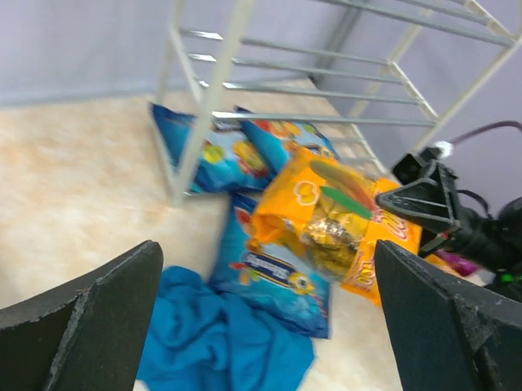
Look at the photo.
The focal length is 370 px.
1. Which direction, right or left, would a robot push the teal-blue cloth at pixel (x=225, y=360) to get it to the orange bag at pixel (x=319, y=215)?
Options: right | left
right
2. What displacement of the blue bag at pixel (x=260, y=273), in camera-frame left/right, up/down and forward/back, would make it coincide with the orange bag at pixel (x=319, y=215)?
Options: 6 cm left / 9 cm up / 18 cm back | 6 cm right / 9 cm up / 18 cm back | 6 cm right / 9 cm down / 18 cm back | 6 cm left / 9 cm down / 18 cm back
6 cm right / 9 cm up / 18 cm back
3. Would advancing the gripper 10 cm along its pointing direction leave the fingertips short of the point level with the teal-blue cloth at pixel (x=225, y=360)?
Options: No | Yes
No
